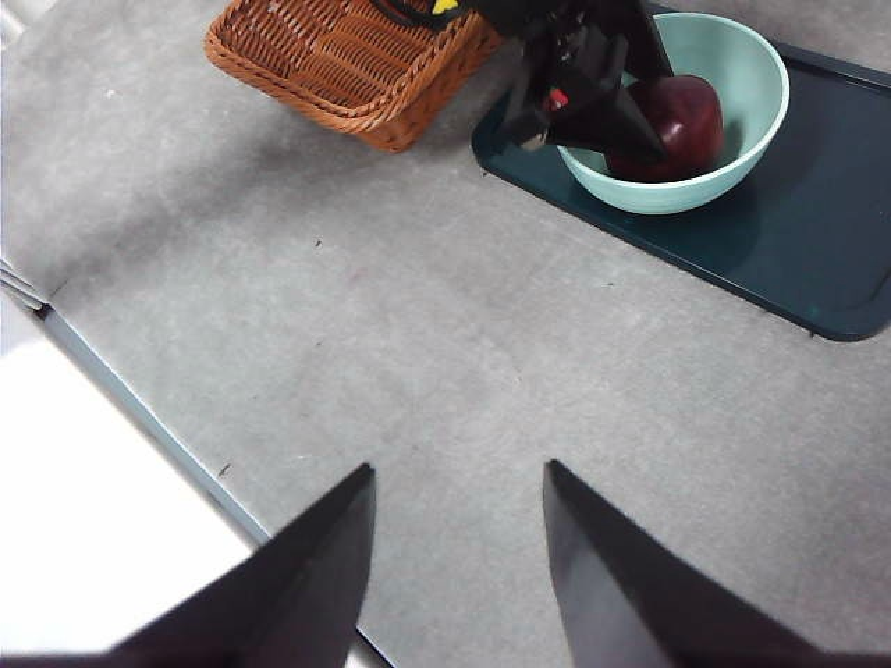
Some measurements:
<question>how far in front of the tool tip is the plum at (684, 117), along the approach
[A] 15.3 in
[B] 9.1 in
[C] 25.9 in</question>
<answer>B</answer>
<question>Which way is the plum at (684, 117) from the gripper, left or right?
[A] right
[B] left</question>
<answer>A</answer>
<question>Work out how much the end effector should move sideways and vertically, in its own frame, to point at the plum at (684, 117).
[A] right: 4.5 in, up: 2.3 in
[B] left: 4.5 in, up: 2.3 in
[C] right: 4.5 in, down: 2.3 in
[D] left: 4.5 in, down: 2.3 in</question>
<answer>A</answer>
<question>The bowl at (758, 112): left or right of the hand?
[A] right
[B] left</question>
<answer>A</answer>
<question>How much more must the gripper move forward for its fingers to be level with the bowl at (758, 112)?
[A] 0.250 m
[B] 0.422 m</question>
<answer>A</answer>
